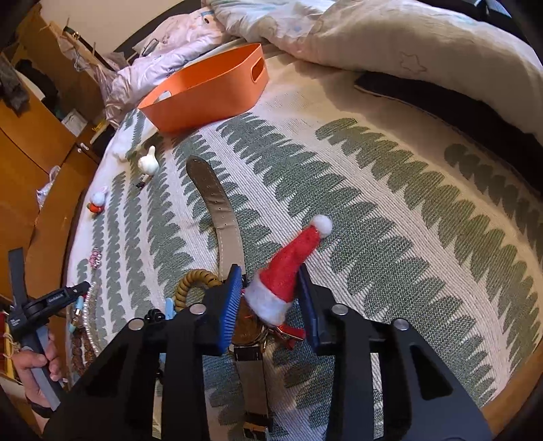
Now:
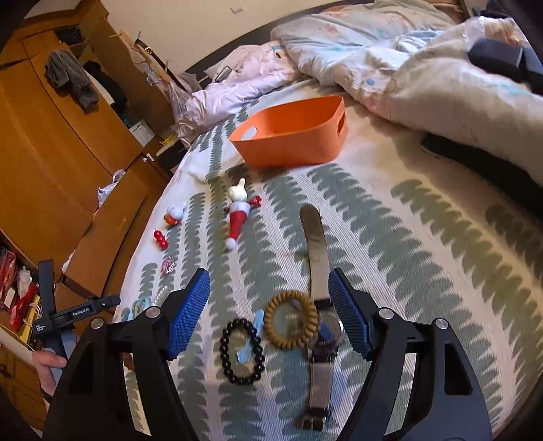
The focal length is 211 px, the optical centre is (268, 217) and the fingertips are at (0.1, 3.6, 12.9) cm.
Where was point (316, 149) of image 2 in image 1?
[228, 100]
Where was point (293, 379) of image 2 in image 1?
[221, 379]
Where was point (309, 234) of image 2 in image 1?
[206, 196]
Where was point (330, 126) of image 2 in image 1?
[241, 72]
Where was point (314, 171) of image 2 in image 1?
[224, 124]
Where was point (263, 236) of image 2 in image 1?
[168, 207]
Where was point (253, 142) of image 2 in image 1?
[160, 104]
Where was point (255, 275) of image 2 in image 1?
[162, 255]
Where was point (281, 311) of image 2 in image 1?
[192, 296]
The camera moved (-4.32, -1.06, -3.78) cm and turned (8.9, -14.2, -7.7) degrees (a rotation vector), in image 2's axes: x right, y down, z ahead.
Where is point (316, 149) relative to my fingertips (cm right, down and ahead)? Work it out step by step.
Match in image 1: (228, 100)
Lens distortion: too large to triangulate
Depth by eye ≈ 28.4 cm
Right of the camera ≈ 6.8 cm
Down from the camera ≈ -9.7 cm
Offset = (right, down, depth) - fingertips = (6.8, -9.7, 28.4) - (0.1, 3.6, 12.9) = (6.7, -13.3, 15.5) cm
Between the fingers? no
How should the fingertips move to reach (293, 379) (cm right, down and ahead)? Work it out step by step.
Match in image 1: (221, 379)
Lens distortion: too large to triangulate
Depth by eye ≈ 13.7 cm
Right of the camera ≈ 2.1 cm
Down from the camera ≈ 13.5 cm
Offset = (right, down, depth) - fingertips = (2.1, 13.5, 13.7) - (0.1, 3.6, 12.9) = (2.0, 9.9, 0.8) cm
Between the fingers? no
